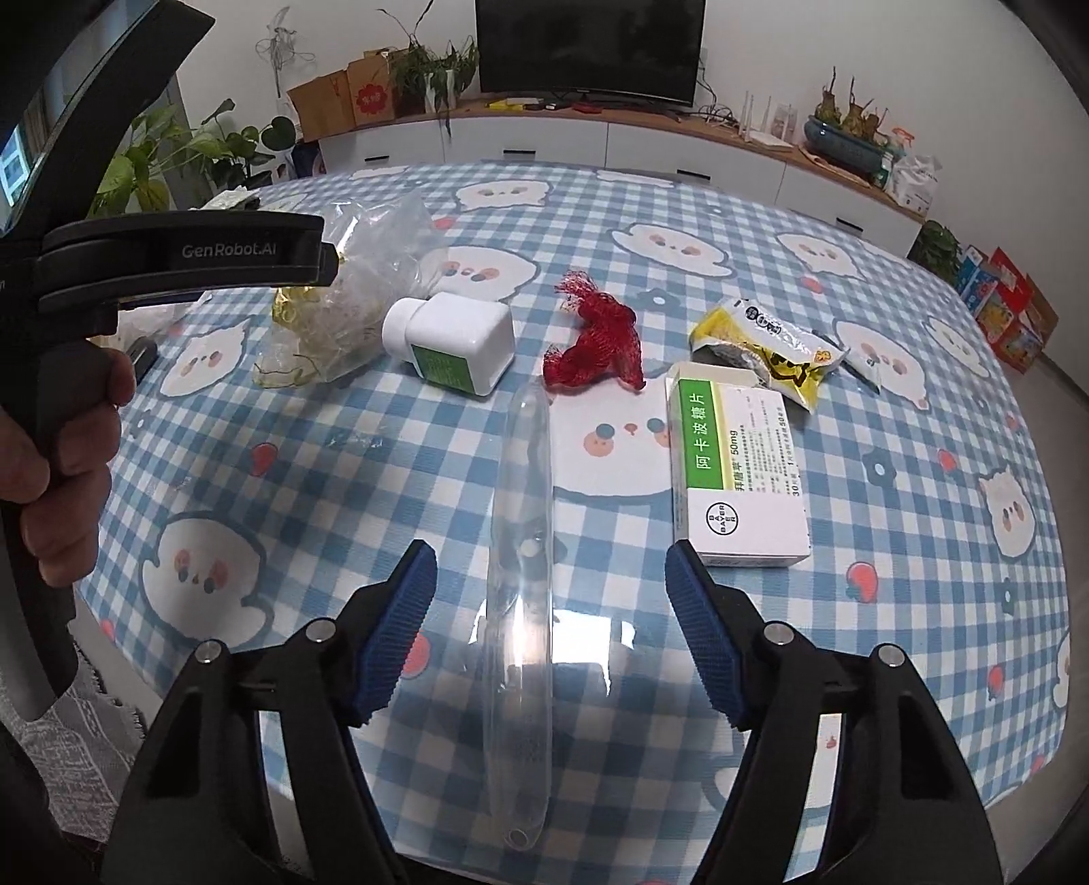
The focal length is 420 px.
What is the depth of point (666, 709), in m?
0.142
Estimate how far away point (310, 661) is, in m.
0.062
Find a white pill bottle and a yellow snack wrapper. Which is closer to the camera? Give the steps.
White pill bottle: pixel (452, 340), depth ≈ 19.8 cm
Yellow snack wrapper: pixel (769, 347), depth ≈ 24.5 cm
Comparison: 19.8 < 24.5
Answer: white pill bottle
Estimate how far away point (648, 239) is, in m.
0.326
